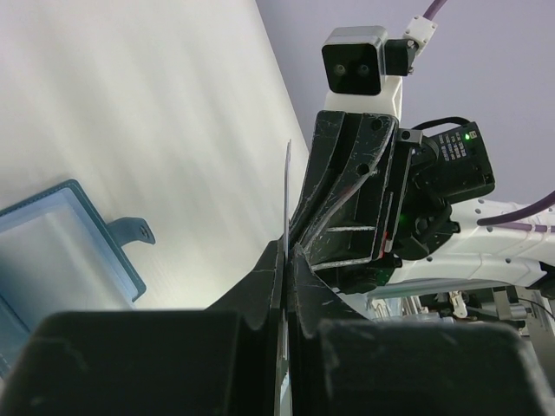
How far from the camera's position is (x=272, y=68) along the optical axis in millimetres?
642

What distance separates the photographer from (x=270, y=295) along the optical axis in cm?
8.8

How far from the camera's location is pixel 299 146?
68.2cm

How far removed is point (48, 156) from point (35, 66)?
6.8 centimetres

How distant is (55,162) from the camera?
9.38 inches

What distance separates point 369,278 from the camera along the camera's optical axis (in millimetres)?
441

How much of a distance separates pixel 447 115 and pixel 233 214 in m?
0.495

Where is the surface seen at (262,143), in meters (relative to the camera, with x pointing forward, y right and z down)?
(0.535, -0.031, -0.103)

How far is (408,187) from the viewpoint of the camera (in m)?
0.312

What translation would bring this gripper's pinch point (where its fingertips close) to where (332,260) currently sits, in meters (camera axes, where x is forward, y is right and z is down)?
(0.069, 0.032, 0.014)

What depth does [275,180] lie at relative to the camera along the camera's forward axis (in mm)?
550

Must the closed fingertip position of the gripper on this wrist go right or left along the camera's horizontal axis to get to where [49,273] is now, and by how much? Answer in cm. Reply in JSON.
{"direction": "left", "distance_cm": 14.7}

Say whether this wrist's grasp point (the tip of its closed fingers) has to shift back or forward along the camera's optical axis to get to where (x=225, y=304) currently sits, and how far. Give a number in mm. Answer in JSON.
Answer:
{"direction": "back", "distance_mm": 67}

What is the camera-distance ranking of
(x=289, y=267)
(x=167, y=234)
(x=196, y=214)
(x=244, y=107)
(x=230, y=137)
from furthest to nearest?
(x=244, y=107)
(x=230, y=137)
(x=196, y=214)
(x=167, y=234)
(x=289, y=267)

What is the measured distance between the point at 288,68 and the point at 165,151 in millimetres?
466

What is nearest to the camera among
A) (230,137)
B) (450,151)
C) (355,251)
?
(355,251)

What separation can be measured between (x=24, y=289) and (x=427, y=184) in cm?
30.2

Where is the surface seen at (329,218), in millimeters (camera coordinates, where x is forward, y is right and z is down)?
(209, 30, 6)

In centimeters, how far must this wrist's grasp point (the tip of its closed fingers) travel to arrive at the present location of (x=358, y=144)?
10.8

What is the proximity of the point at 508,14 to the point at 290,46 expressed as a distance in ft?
1.279

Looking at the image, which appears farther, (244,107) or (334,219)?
(244,107)

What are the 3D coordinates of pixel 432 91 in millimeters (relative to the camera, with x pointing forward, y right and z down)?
(656, 294, -229)

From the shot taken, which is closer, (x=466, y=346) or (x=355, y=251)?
(x=466, y=346)

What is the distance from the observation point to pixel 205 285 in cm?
35.2

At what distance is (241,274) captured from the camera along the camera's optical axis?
41.3 centimetres

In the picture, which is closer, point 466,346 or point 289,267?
point 466,346

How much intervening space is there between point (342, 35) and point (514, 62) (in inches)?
21.24
